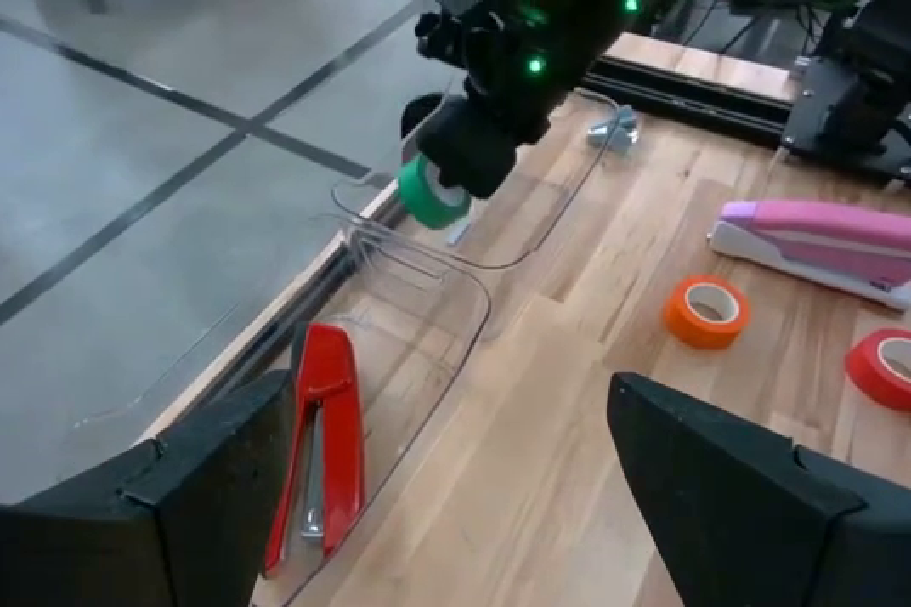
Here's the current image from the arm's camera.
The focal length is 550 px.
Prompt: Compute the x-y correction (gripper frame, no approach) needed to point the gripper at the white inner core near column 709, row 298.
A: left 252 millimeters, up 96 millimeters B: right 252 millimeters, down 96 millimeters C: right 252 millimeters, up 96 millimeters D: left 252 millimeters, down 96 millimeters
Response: B

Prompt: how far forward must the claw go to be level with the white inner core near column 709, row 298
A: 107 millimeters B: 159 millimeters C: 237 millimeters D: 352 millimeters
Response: D

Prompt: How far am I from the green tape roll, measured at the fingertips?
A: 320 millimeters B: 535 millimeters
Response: A

